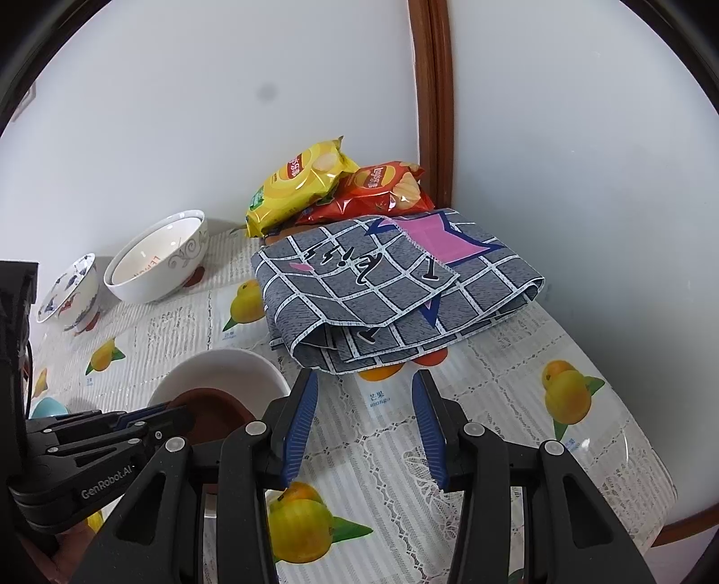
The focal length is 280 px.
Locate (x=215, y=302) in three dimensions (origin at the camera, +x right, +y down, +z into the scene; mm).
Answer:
(-184, -5, 304)

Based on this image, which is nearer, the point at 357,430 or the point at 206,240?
the point at 357,430

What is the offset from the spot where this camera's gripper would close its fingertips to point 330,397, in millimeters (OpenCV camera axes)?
(-29, 37, 84)

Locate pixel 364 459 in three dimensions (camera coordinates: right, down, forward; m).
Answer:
(0.000, 0.110, 0.178)

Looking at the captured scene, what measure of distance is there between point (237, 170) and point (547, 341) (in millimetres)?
517

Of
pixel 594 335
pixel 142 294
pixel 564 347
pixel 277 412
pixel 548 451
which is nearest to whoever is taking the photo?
pixel 548 451

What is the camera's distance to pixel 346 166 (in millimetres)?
321

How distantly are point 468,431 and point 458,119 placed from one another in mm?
532

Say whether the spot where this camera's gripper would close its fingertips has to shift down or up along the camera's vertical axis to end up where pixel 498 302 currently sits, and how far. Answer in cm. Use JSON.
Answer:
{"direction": "up", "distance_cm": 4.0}

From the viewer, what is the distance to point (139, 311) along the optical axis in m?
0.313

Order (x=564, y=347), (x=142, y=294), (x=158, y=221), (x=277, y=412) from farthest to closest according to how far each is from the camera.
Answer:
(x=158, y=221)
(x=142, y=294)
(x=564, y=347)
(x=277, y=412)

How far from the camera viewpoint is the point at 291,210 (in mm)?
360

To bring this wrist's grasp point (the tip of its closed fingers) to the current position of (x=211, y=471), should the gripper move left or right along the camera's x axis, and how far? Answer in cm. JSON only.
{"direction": "left", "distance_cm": 4.7}

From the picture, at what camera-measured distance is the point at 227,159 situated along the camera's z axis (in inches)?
15.22

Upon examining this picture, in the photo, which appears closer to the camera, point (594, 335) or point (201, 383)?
point (201, 383)

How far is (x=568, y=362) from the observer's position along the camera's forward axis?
209mm

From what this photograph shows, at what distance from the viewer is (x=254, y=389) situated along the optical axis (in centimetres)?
18.5

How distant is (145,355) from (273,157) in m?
0.375

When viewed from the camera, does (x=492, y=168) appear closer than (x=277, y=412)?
No

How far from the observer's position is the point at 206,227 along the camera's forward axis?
0.343 m

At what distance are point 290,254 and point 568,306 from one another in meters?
0.400

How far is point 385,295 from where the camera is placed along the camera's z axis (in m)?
0.254

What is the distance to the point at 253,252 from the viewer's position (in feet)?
1.251

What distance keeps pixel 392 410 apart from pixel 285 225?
316mm

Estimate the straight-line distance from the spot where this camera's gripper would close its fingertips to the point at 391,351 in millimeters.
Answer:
95

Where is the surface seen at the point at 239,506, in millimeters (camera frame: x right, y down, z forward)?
(-29, 45, 46)

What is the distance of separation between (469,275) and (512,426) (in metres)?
0.149
